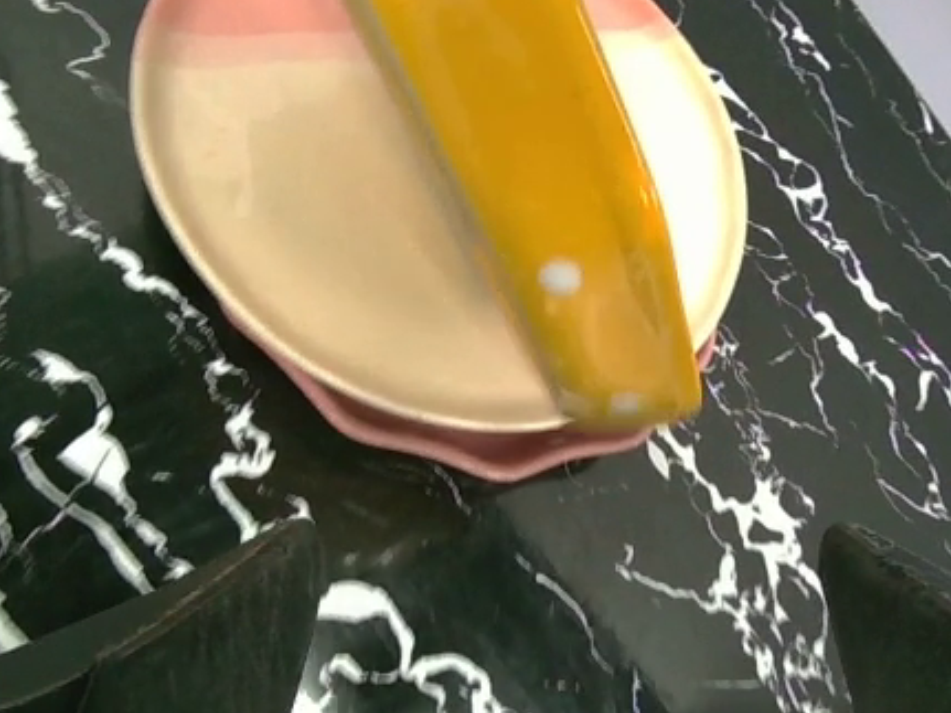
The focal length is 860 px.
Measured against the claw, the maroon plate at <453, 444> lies left.
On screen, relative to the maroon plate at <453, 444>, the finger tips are lower.
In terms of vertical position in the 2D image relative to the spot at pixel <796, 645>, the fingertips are further up.
